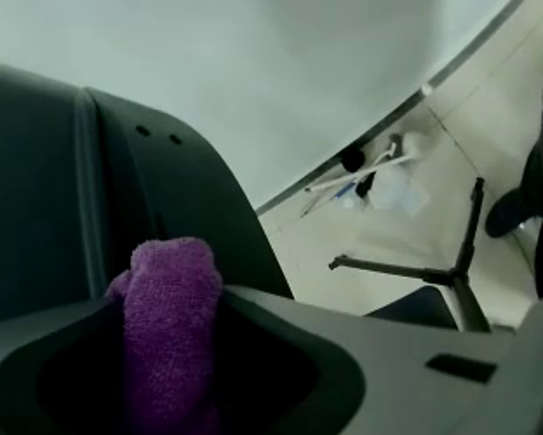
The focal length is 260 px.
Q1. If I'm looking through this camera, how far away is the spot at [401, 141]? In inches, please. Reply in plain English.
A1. Relative to the camera, the spot at [401, 141] sits at a depth of 39.0 inches.

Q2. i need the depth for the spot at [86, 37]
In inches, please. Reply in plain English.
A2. From where the picture was taken, the spot at [86, 37] is about 9.1 inches away.

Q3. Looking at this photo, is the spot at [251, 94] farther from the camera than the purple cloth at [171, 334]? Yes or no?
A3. yes

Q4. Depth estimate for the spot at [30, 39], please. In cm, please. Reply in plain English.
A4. The distance from the camera to the spot at [30, 39] is 18.3 centimeters.

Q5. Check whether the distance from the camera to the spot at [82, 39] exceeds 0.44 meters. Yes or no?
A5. no

